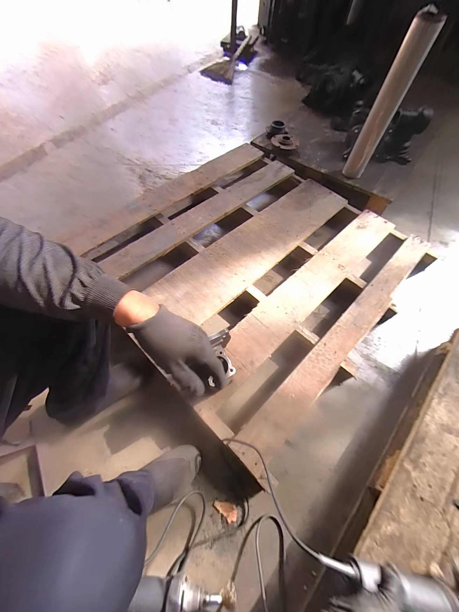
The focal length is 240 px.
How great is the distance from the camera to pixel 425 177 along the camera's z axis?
1.40 meters

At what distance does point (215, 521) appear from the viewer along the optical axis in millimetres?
596

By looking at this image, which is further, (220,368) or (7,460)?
(7,460)

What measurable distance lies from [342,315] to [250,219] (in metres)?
0.55

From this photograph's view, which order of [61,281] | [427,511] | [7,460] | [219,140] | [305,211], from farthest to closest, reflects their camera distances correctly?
[219,140] → [305,211] → [7,460] → [427,511] → [61,281]

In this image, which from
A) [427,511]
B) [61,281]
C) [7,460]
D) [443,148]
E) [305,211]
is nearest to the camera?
[61,281]

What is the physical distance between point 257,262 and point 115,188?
0.99 m

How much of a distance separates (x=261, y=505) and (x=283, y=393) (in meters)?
0.28

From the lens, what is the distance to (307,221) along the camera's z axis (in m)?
1.03

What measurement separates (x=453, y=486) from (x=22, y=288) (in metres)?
0.91

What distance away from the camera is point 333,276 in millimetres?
882

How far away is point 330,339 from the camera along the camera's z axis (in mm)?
755

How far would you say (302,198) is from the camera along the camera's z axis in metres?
1.12

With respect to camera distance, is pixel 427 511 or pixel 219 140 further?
pixel 219 140

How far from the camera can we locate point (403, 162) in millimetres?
1239

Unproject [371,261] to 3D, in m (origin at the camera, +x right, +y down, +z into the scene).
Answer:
(0.645, -0.200, 1.075)

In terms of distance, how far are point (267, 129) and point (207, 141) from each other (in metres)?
0.51

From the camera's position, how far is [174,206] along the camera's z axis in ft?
3.67

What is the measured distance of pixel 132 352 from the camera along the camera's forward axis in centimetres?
79.4

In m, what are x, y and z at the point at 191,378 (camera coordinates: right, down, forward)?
(-0.053, 0.103, 0.334)

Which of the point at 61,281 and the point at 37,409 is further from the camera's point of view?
the point at 37,409

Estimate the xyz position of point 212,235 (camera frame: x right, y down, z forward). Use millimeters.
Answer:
(-83, -345, 1163)

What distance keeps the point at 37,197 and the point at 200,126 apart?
1.47 metres
